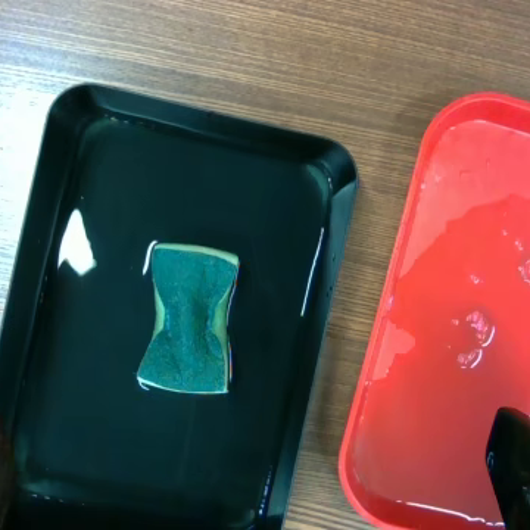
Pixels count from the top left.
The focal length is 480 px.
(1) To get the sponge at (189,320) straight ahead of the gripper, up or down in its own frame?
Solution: down
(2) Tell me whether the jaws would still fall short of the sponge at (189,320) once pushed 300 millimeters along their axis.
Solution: no
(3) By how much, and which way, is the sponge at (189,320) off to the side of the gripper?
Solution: left by 38 millimeters
